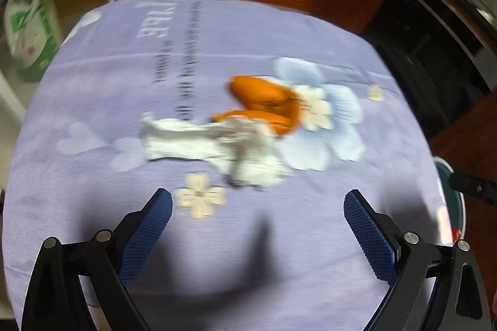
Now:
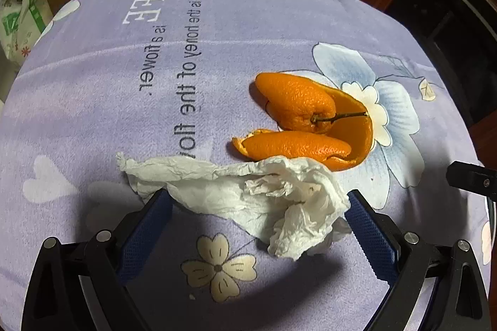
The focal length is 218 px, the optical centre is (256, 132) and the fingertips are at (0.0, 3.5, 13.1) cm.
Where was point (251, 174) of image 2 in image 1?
[224, 132]
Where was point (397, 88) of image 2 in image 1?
[343, 90]
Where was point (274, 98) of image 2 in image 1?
[243, 91]
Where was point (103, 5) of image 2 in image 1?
[120, 20]
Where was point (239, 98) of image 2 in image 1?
[221, 91]
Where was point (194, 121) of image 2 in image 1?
[190, 104]
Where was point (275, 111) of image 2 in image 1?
[243, 99]
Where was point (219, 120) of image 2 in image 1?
[206, 104]
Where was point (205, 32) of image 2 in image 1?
[200, 47]
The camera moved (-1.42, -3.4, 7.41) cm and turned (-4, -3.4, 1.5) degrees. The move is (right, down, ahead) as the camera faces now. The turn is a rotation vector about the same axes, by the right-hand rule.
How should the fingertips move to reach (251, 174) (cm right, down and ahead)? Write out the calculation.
Same point in image 1: (224, 132)
Lens distortion: small
Corrected for the turn = (224, 132) rotated by (4, 3.4, -1.5) degrees = (237, 117)
Parallax in y = 117 - 174 = -57 px
Pixels from centre = 117 - 132 = -15 px
Depth = (focal length * move down - pixels from centre * move ahead) / parallax = (218 * (-3.4) - (-15) * 7.41) / (-57) = (-741.2 - (-111.15)) / (-57) = -630.05 / (-57) = 11.1 cm
Right of the camera = (x - centre x) * depth / focal length = (251 - 256) * 11.1 / 218 = -0.3 cm
Down from the camera = (y - centre y) * depth / focal length = (174 - 132) * 11.1 / 218 = 2.1 cm
From the fingertips = (right, down, depth) - fingertips = (-0.3, 2.1, 11.1) - (0.0, 3.5, 13.1) = (-0.3, -1.4, -2.0) cm
Between the fingers? maybe
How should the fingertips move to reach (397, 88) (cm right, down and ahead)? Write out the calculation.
Same point in image 1: (343, 90)
Lens distortion: too large to triangulate
Depth by eye: about 19.9 cm
Right of the camera: about 15.5 cm
Down from the camera: about -4.9 cm
From the fingertips = (right, down, depth) - fingertips = (15.5, -4.9, 19.9) - (0.0, 3.5, 13.1) = (15.5, -8.4, 6.8) cm
Between the fingers? no
